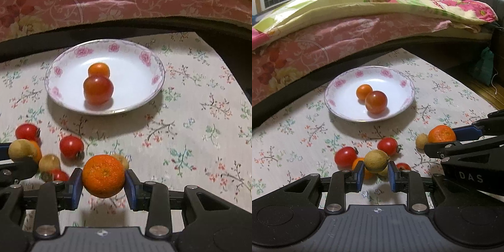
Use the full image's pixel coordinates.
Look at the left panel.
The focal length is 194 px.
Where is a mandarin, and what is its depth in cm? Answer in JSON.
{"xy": [103, 175], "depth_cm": 12.8}
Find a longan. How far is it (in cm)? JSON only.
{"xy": [20, 149], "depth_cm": 16.8}
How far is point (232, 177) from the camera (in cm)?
19.4
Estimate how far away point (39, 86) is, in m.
0.320
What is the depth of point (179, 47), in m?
0.348
